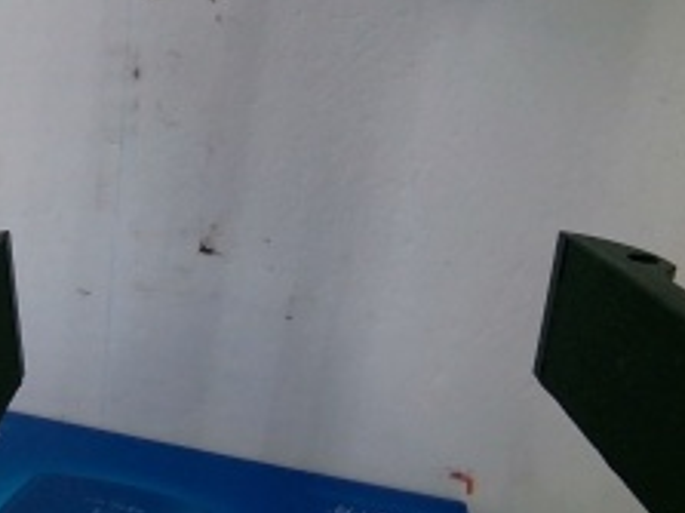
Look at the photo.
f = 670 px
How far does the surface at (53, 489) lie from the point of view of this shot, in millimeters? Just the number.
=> 221
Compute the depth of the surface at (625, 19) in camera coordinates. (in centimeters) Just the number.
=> 24.8
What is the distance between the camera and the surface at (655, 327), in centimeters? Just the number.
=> 8.8
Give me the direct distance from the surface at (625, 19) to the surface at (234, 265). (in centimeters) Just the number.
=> 16.3
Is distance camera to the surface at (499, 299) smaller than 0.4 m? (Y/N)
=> Y
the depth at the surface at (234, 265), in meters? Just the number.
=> 0.265
